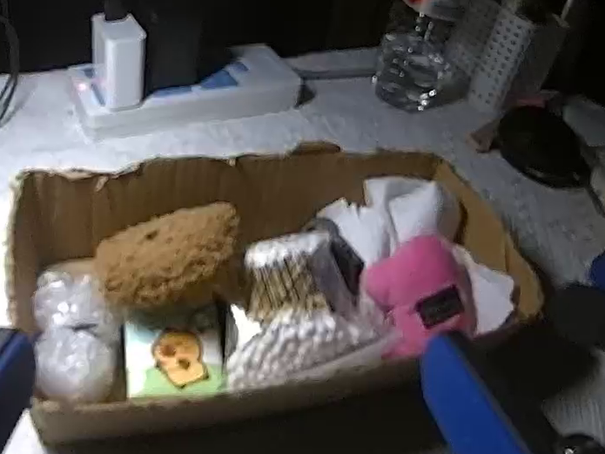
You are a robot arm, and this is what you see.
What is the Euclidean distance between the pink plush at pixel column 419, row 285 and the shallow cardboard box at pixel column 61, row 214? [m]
I'd say 0.195 meters.
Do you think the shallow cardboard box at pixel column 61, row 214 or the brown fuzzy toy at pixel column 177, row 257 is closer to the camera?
The brown fuzzy toy is the nearer one.
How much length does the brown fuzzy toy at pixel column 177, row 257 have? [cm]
6.6 centimeters end to end.
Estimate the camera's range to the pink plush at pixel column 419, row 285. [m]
It's roughly 0.267 meters from the lens.
